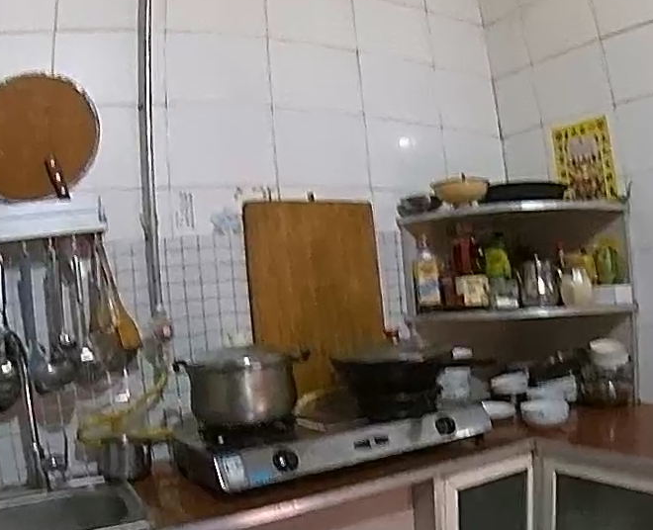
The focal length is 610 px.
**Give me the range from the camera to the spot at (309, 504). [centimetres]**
110.0

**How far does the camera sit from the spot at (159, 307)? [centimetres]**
157.5

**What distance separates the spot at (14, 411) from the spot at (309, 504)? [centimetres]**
81.2

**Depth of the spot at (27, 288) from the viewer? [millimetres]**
1399

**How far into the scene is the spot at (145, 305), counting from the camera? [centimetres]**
157.9

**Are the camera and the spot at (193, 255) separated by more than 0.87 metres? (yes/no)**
Yes.

